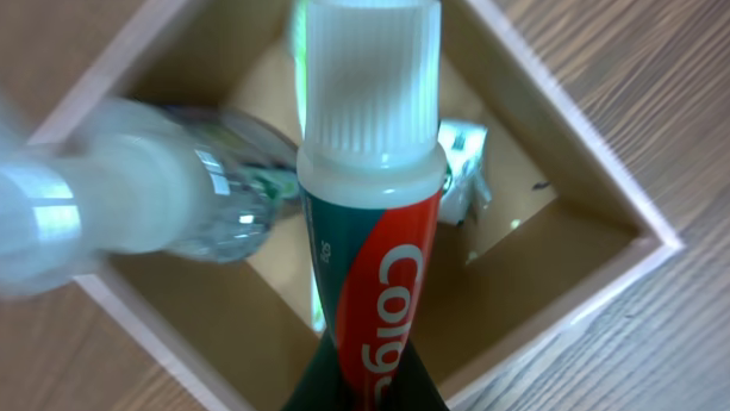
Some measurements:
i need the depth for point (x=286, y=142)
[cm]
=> 23.7cm.
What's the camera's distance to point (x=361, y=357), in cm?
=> 6.4cm.
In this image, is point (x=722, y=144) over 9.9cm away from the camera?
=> Yes.
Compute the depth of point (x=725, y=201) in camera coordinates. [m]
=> 0.225m.
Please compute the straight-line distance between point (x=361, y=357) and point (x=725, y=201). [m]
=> 0.271m.
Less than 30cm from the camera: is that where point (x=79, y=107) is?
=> Yes.
